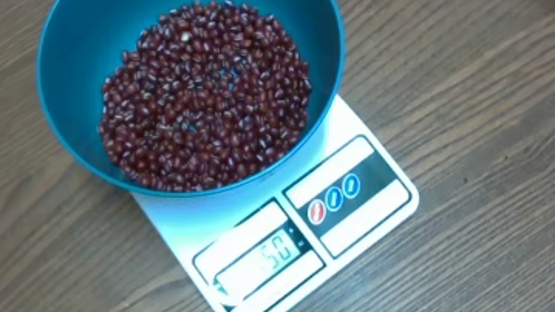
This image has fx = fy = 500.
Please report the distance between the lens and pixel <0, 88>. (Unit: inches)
Depth: 15.3in.
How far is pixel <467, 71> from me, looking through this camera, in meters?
It's about 0.380m away.
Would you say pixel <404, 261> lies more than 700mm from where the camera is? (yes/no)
No.
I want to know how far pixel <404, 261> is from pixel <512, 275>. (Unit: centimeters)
Roughly 7.0cm in a straight line.
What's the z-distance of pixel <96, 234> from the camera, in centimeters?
Looks like 34.6cm.
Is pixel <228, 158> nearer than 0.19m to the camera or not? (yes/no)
No.
